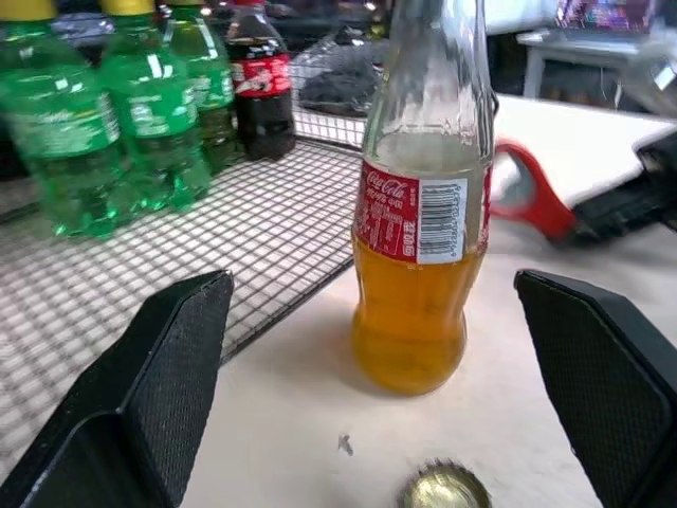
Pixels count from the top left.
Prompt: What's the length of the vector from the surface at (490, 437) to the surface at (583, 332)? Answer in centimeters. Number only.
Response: 11.6

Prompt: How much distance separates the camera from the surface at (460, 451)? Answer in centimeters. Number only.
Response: 16.7

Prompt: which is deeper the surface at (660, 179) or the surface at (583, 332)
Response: surface at (660, 179)

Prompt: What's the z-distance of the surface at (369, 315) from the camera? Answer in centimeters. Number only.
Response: 19.0

